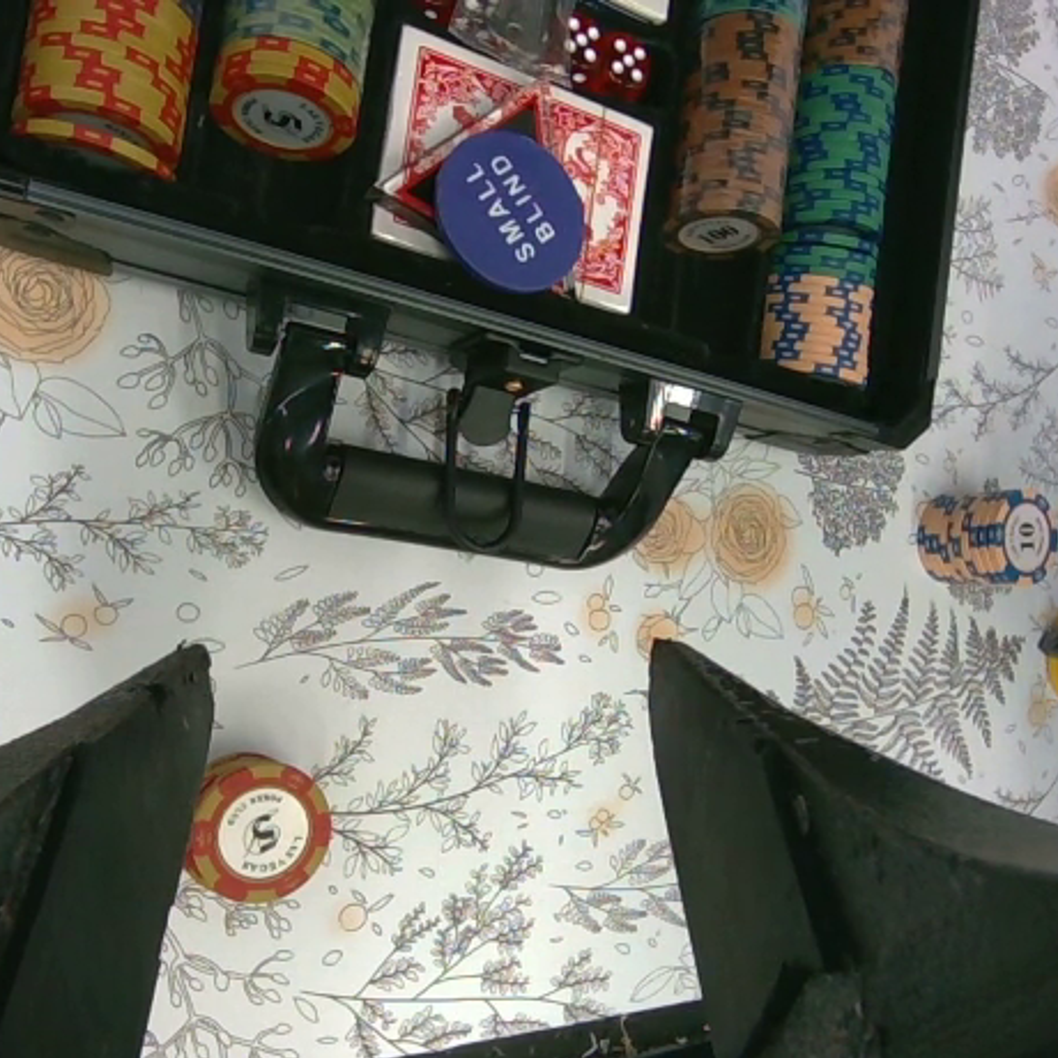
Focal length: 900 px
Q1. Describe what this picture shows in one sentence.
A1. An open black poker case holding chip stacks, cards and dice sits on a floral-patterned surface, with more chips outside it and two dark gripper fingers in the foreground.

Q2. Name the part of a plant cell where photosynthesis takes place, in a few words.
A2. The chloroplast

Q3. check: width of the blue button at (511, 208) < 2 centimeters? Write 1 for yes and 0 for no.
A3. 0

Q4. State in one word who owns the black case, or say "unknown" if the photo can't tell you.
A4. Unknown

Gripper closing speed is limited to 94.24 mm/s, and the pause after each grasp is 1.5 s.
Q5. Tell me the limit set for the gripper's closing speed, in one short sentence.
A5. The gripper's closing speed is limited to 94.24 mm/s.

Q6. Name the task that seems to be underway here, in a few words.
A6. Packing poker chips into a case

